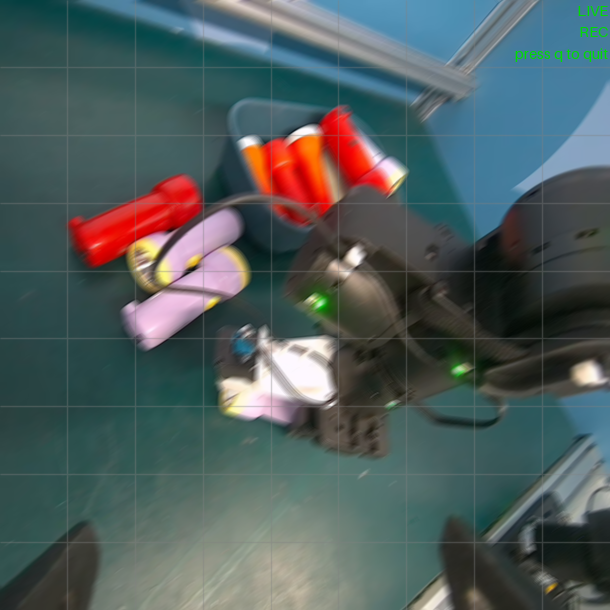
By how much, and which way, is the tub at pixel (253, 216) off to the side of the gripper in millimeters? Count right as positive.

-19

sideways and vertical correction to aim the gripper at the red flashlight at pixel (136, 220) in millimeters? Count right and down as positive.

-121, -24

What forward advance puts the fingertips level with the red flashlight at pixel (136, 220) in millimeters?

251

